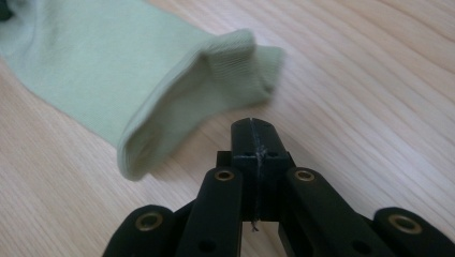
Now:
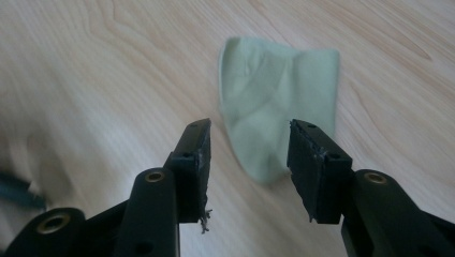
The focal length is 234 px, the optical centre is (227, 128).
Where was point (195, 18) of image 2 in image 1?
out of view
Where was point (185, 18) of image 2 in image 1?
out of view
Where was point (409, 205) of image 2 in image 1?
on the gripper
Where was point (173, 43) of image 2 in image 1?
out of view
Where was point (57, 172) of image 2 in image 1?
out of view
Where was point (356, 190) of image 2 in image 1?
on the gripper
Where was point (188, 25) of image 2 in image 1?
out of view
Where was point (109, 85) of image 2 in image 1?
out of view
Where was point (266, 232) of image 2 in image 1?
out of view
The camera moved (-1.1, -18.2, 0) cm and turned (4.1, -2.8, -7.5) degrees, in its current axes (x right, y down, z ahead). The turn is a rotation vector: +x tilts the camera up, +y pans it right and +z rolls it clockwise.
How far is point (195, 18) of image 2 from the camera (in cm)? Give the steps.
In image 1: out of view, so can't triangulate
Depth ≈ 21.0 cm
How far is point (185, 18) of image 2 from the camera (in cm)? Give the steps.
In image 1: out of view, so can't triangulate
Depth ≈ 21.2 cm
